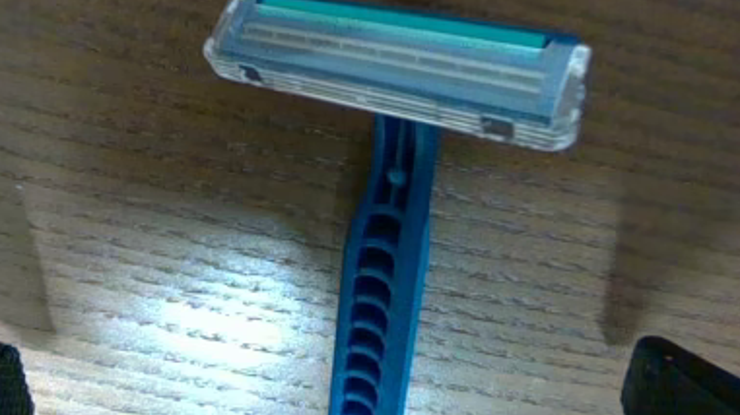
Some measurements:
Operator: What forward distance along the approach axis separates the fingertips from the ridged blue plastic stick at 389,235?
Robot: 0.007 metres
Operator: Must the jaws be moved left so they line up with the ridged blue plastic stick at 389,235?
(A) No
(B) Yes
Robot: A
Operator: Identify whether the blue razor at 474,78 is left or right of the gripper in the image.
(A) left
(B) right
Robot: B
